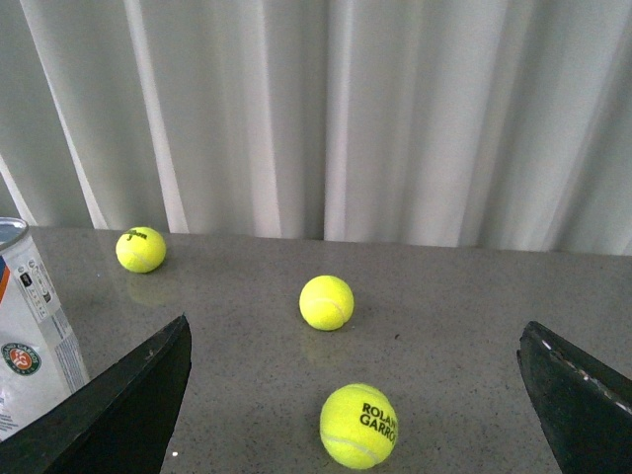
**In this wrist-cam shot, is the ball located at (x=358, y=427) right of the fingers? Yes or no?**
yes

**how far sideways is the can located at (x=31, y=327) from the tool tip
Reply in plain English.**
My estimate is 0.206 meters to the left.

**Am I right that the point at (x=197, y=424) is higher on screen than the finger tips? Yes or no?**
No.

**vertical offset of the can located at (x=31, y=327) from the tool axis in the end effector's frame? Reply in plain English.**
Move 0.117 meters down.

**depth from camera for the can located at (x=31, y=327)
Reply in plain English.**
Maybe 0.270 meters.

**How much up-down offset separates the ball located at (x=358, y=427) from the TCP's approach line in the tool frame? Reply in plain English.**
Should be 0.221 meters down.

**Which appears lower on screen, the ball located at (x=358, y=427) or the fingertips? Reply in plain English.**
The ball located at (x=358, y=427) is lower in the picture.

